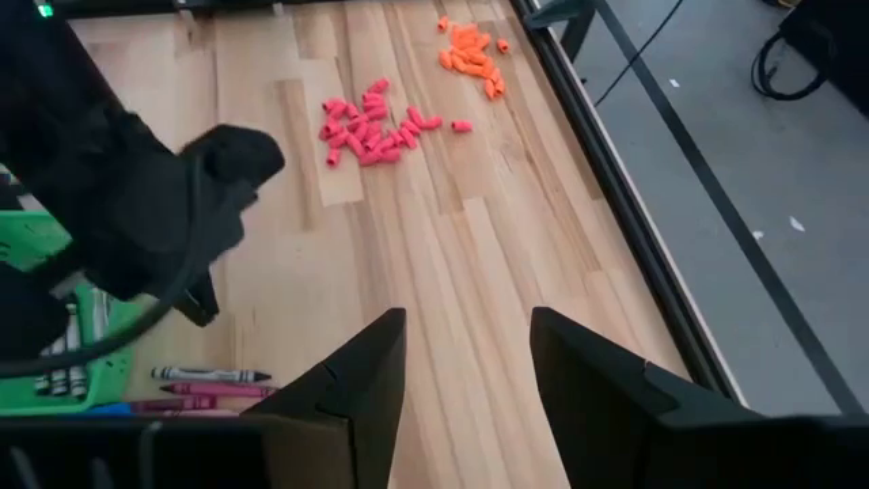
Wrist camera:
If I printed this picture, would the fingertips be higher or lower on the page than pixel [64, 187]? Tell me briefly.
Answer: In the picture, the fingertips appear lower than pixel [64, 187].
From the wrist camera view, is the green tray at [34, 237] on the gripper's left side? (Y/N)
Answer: Y.
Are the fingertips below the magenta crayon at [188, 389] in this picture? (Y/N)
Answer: N.
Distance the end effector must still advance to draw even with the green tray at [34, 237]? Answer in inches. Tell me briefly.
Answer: Something like 9.4 inches.
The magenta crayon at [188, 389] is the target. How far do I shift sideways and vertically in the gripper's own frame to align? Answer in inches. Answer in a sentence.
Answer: Go 7.9 inches to the left and 6.6 inches down.
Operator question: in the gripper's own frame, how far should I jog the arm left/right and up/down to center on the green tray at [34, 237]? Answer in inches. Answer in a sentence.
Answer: In the gripper's frame, pointing the fingers straight at the green tray at [34, 237] calls for a shift of 13.1 inches to the left and 2.4 inches down.
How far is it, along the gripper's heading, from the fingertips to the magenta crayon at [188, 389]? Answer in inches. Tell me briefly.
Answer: Still 7.3 inches.
